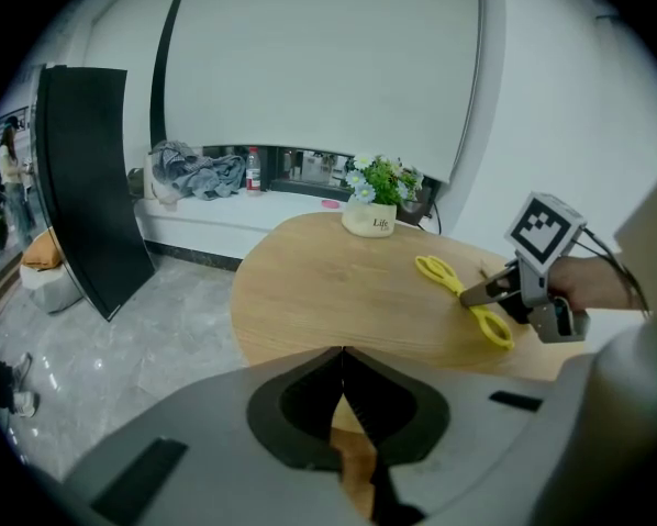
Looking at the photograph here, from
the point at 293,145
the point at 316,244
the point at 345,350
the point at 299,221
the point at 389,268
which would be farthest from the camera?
the point at 293,145

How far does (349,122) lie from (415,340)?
2.570ft

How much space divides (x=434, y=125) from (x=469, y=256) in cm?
56.5

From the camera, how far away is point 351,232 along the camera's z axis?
366 millimetres

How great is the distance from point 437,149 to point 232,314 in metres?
0.861

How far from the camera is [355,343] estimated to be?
15.3 cm

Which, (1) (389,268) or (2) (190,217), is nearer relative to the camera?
(1) (389,268)

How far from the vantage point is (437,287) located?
246 mm

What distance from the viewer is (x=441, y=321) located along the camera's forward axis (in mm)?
184

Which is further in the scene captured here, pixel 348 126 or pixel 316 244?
pixel 348 126

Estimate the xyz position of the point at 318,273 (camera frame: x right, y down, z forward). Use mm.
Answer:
(-15, 16, 234)

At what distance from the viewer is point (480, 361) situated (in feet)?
0.437

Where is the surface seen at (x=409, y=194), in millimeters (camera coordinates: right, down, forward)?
(172, -147, 317)

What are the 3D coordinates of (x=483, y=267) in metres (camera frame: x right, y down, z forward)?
(0.385, 0.011, 0.315)

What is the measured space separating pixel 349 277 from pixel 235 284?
0.507 feet

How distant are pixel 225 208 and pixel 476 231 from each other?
110.9 centimetres

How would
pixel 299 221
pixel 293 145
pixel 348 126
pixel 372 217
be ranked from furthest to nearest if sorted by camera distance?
1. pixel 293 145
2. pixel 348 126
3. pixel 299 221
4. pixel 372 217

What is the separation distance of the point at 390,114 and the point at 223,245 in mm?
964

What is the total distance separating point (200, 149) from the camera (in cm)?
71.6

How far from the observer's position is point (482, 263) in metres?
0.330

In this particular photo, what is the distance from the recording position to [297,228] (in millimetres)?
348

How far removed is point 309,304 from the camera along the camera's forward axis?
0.187m
